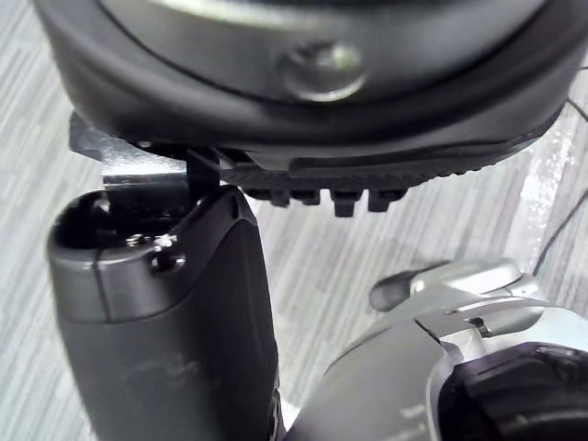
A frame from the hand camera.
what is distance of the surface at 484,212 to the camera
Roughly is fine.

It's roughly 57cm from the lens.

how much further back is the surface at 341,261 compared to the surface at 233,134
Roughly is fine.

Just about 55cm.

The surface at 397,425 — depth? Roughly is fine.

9cm, roughly.

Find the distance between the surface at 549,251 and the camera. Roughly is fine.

The camera is 57cm from the surface at 549,251.

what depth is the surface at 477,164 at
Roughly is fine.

It's 7cm away.

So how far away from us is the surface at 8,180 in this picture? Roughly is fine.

The surface at 8,180 sits about 79cm away.

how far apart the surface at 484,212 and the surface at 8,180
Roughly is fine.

About 126cm.

